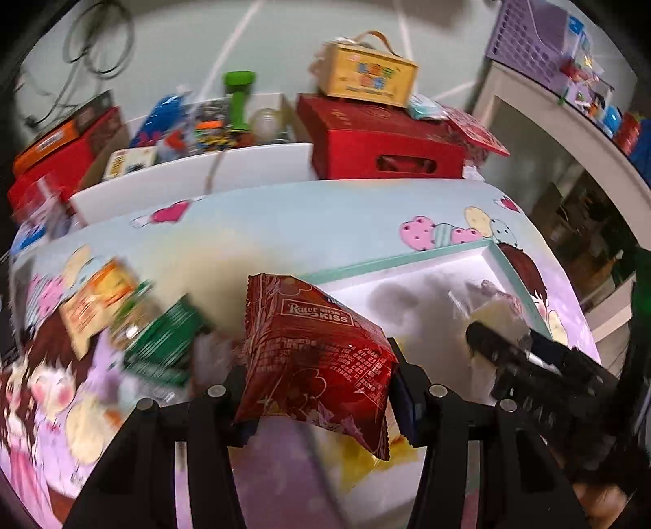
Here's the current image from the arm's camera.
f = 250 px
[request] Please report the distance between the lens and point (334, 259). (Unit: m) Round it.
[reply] 0.26 metres
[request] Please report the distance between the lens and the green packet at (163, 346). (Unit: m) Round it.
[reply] 0.17 metres
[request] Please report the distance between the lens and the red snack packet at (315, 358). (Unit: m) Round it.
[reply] 0.08 metres
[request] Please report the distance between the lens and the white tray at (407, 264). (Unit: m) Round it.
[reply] 0.25 metres
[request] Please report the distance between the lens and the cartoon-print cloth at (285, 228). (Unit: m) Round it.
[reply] 0.28 metres
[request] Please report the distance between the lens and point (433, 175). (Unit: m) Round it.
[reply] 0.45 metres
